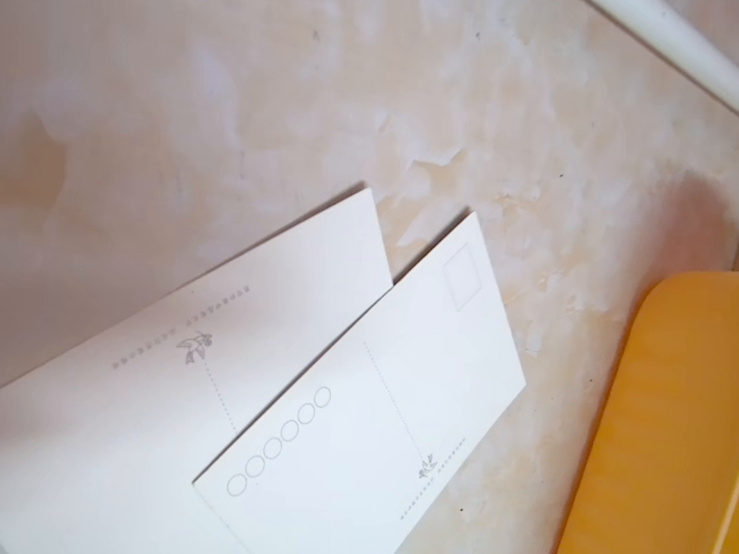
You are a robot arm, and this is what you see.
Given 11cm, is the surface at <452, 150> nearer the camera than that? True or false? False.
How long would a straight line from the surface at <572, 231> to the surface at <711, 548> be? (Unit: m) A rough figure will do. 0.14m or so.
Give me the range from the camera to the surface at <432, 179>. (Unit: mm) Somewhere near 186mm.
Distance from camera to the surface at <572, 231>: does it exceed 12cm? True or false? True.
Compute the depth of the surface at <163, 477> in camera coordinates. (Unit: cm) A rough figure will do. Around 13cm.
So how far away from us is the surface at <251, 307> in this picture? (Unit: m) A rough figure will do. It's 0.14m away.
